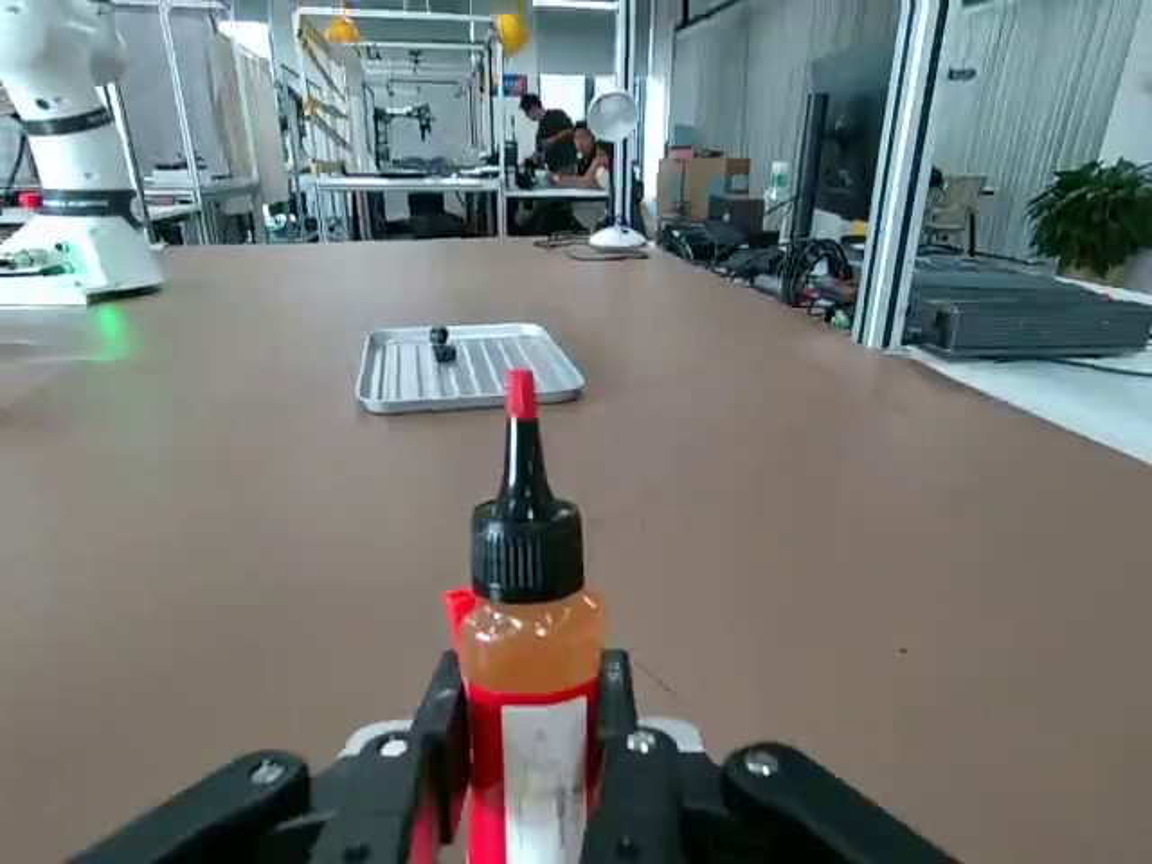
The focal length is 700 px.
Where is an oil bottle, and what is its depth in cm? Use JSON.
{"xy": [537, 657], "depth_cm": 12.2}
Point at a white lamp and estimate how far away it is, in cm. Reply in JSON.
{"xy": [612, 121], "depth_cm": 149.3}
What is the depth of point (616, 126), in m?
1.50
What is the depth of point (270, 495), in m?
0.44
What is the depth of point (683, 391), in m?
0.64
